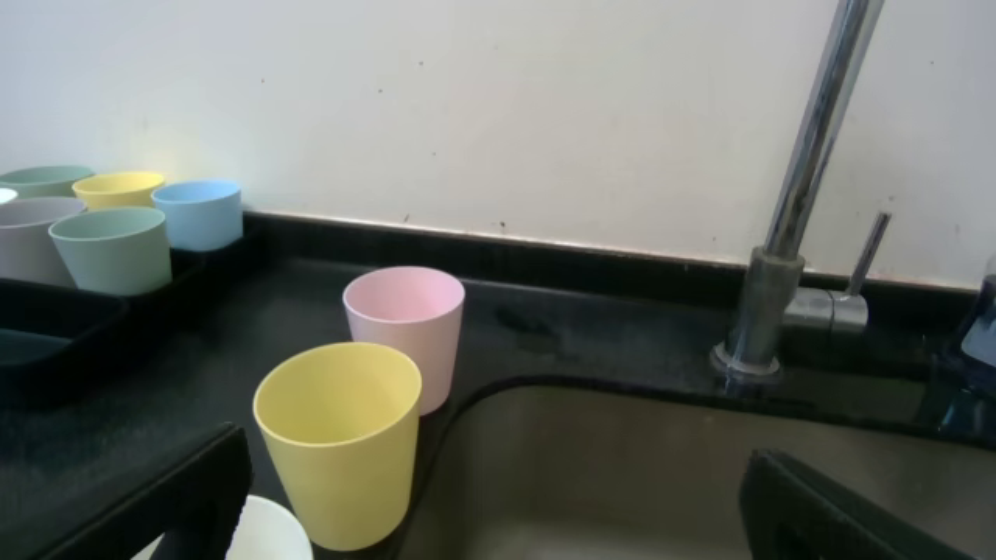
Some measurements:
Q1. To decrease the gap between the slightly white cup near column 268, row 539 and the grey cup near column 28, row 255 by moving only the slightly white cup near column 268, row 539, do I sweep it left or right in the image?
A1. Left

Q2. If the image were displayed upside down on a monitor, which of the slightly white cup near column 268, row 539 or the grey cup near column 28, row 255 would a viewer see further up the screen?
A2. The slightly white cup

Q3. Would a left-to-right scan of this photo reach the yellow cup near column 336, row 397 before the grey cup near column 28, row 255?
A3. No

Q4. If the slightly white cup near column 268, row 539 were pushed a little toward the right edge of the frame, would it get farther from the centre?
A4. No

Q5. With equal real widths, which would appear wider in the image: the yellow cup near column 336, row 397 or the grey cup near column 28, row 255?
A5. The yellow cup

Q6. If this photo were placed immediately to the right of another photo, would the yellow cup near column 336, row 397 be closer to the join than to this photo's outer edge?
A6. Yes

